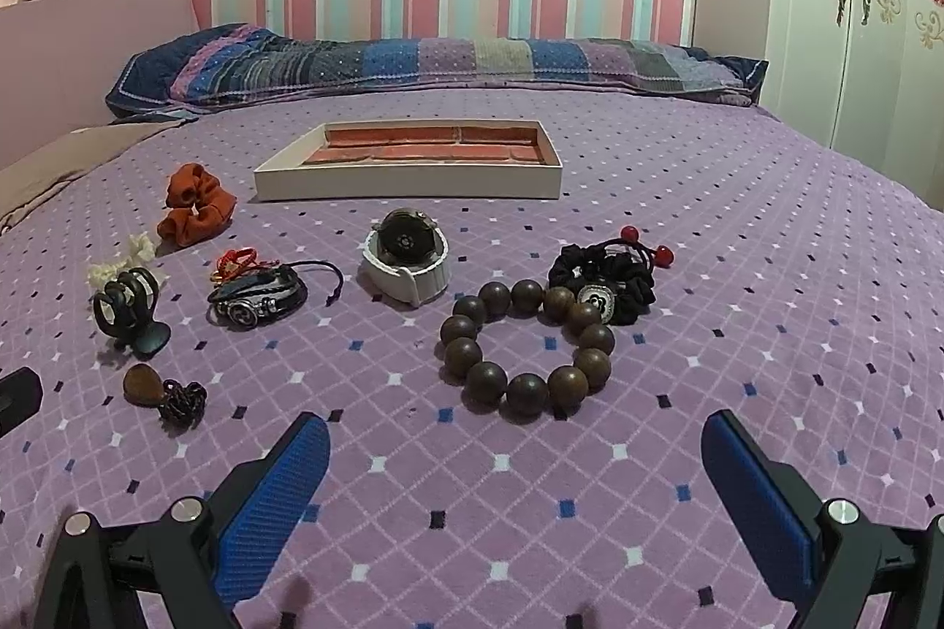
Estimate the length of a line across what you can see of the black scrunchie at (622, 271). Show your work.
Physical size ≈ 6.9 cm
Edge pixels: (564, 247), (653, 302)
Size in pixels = sqrt((653 - 564)^2 + (302 - 247)^2) = 105 px
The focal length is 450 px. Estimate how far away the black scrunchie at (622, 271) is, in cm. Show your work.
Depth = focal length * physical size / size in pixels = 450 * 6.9 / 105 = 29.6 cm
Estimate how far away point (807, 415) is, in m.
0.203
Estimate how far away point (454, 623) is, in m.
0.130
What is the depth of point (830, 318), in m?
0.274
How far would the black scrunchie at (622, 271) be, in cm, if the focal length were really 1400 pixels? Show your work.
Depth = focal length * physical size / size in pixels = 1400 * 6.9 / 105 = 92.0 cm
